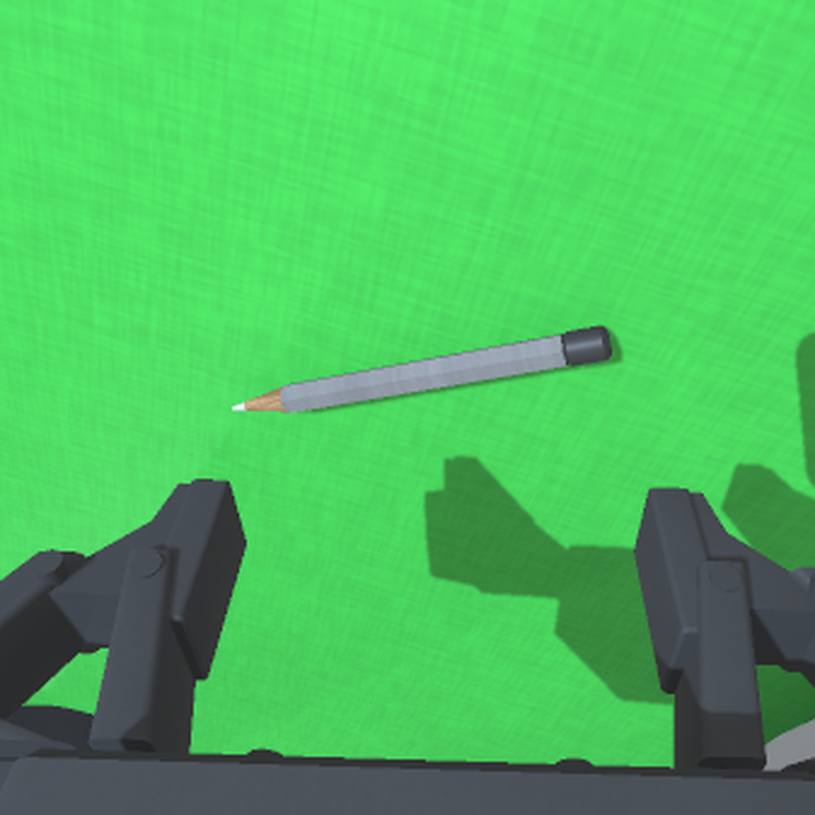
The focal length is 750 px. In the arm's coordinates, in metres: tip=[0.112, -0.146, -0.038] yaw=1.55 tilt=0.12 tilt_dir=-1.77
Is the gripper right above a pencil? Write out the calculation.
Pencil: at (438, 371)
Going straight down, the gripper lands at: (479, 319)
Error right in the image ≈ -0.009 m
Error up in the image ≈ -0.011 m
Image right, in the arm's axes = (cos(yaw), sin(yaw)) = (cos(1.55), sin(1.55)) = (0.021, 1.000)
Image up, in the arm's axes = (-sin(yaw), cos(yaw)) = (-1.000, 0.021)
Move = error right × image right + error up × image up = -0.009 × (0.021, 1.000) + (-0.011) × (-1.000, 0.021) = (0.011, -0.009) m
New position = tip + move = (0.112, -0.146) + (0.011, -0.009) = (0.123, -0.155) m
Length of the move = √(0.011² + (-0.009)²) = 0.014 m
Lined up (within 0.02 m)? 0.014 < 0.02, so yes
